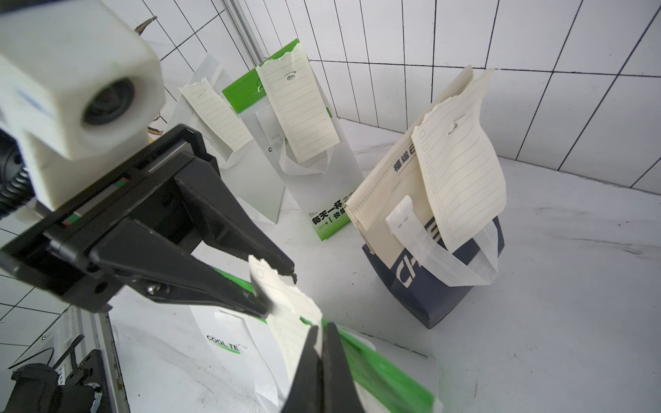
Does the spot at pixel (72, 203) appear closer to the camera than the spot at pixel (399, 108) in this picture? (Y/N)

Y

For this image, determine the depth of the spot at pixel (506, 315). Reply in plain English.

Depth: 288 millimeters.

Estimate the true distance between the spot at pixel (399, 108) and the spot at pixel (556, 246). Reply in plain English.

339 millimeters

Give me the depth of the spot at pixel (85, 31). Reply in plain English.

About 63 millimeters.

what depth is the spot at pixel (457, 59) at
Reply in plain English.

Looks like 355 millimeters.

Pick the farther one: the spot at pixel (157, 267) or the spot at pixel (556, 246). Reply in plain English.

The spot at pixel (556, 246), by depth.

